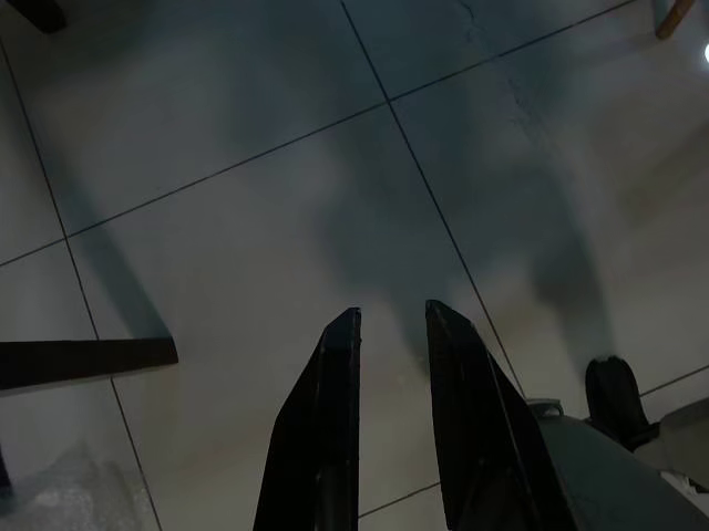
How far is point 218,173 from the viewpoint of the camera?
76.2cm

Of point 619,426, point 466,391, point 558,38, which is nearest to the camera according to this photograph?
point 466,391

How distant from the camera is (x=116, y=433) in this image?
2.285 ft

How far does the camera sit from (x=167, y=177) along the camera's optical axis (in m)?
0.768

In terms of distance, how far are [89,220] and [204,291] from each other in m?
0.243

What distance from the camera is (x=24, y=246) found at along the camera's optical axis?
2.474 ft

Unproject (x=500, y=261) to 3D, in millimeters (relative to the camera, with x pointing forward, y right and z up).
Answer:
(692, 223, 1)

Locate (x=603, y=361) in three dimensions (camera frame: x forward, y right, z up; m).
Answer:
(0.660, 0.367, -0.148)

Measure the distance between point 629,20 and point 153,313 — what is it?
0.924m

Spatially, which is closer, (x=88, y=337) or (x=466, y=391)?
(x=466, y=391)

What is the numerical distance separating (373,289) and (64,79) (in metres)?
0.710

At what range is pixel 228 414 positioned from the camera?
691mm

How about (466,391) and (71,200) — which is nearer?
(466,391)

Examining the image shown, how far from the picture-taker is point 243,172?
0.756 metres

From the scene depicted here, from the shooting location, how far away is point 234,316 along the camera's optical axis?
713 millimetres

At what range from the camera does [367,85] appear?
0.756 m

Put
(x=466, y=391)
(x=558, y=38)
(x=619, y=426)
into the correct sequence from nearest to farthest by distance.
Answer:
(x=466, y=391)
(x=619, y=426)
(x=558, y=38)

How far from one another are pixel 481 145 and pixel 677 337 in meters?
0.416

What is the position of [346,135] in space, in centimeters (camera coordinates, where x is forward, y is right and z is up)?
(74.7, -1.7, 21.2)

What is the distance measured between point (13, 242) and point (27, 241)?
2.3cm

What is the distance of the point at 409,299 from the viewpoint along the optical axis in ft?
2.282

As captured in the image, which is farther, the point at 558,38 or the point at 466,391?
the point at 558,38

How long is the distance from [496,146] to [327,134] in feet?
0.915
